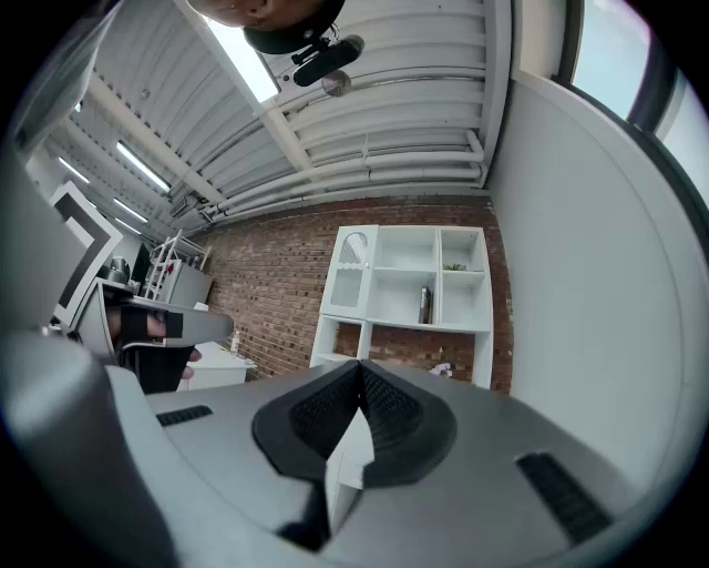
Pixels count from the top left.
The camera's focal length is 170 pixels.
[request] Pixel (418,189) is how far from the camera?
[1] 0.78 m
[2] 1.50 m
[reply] 2
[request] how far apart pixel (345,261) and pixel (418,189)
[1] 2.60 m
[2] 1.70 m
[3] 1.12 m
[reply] 3
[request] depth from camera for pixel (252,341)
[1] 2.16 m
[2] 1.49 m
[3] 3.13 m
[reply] 2
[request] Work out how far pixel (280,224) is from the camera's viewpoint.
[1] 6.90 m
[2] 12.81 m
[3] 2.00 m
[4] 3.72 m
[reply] 3
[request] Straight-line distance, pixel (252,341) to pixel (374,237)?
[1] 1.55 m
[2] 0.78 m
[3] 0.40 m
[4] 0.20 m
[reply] 1
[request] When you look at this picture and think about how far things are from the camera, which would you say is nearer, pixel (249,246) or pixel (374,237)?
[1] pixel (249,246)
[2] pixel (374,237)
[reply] 2
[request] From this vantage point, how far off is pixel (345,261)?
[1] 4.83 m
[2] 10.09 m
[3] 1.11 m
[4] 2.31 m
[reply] 3
